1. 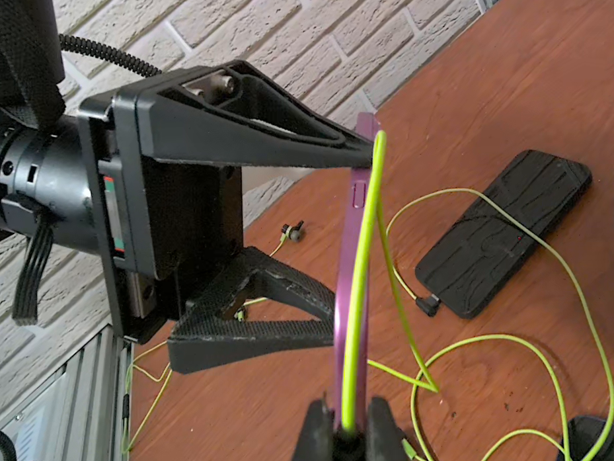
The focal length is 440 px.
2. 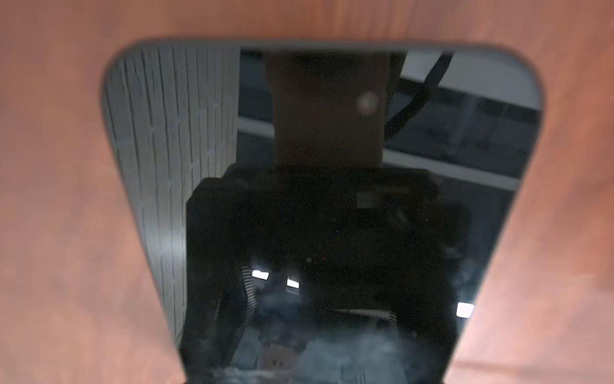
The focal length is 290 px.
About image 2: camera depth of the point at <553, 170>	7.4 cm
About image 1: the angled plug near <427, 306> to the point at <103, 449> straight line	36.4 cm
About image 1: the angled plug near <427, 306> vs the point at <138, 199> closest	the point at <138, 199>
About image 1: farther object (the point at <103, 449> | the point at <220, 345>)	the point at <103, 449>
